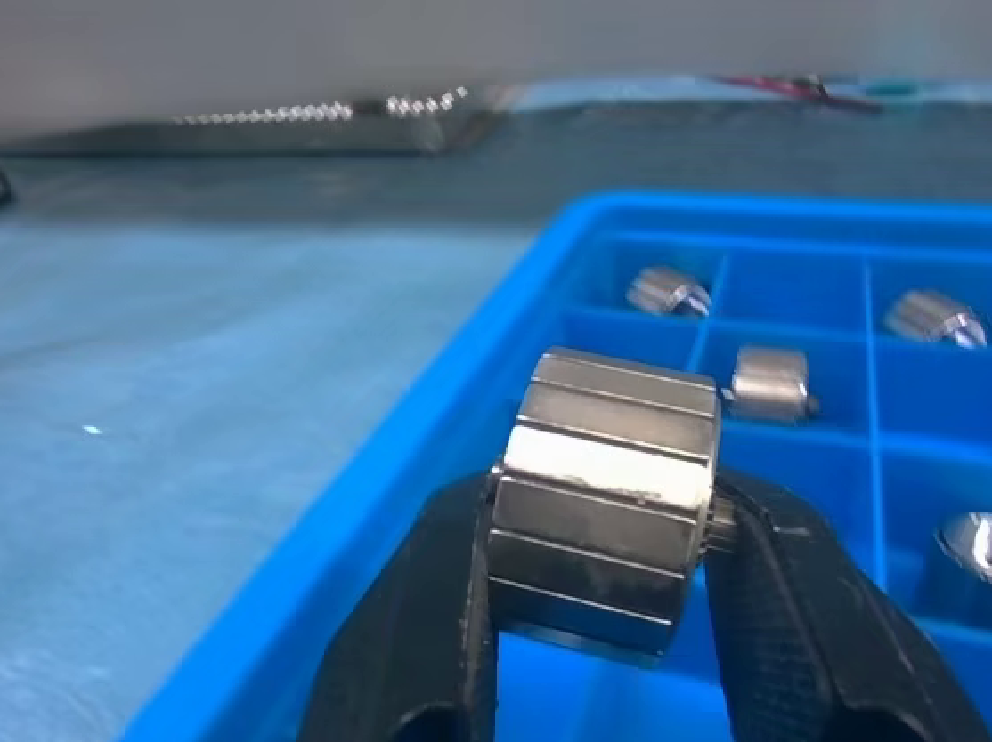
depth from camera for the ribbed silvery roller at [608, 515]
Roughly 3.1 in
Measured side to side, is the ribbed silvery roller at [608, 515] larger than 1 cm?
Yes
